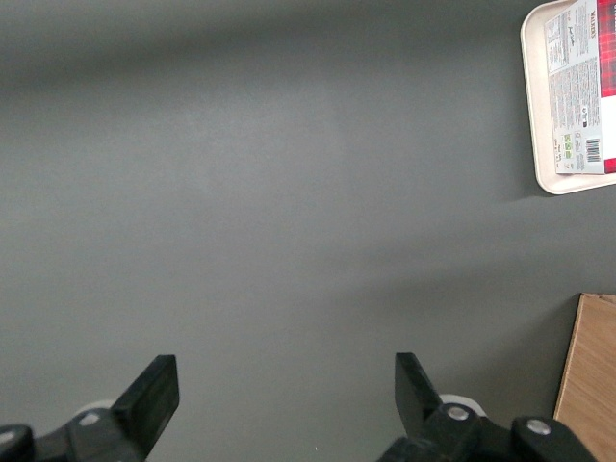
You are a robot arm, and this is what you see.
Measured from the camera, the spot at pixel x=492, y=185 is five hundred thirty-six millimetres away.
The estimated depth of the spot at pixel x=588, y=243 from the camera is five hundred forty-five millimetres.
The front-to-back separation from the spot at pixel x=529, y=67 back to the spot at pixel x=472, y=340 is seventy-seven millimetres.
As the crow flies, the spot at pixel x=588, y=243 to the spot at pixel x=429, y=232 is two hundred thirty-three millimetres.
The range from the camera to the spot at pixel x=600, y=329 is five hundred twenty-one millimetres.
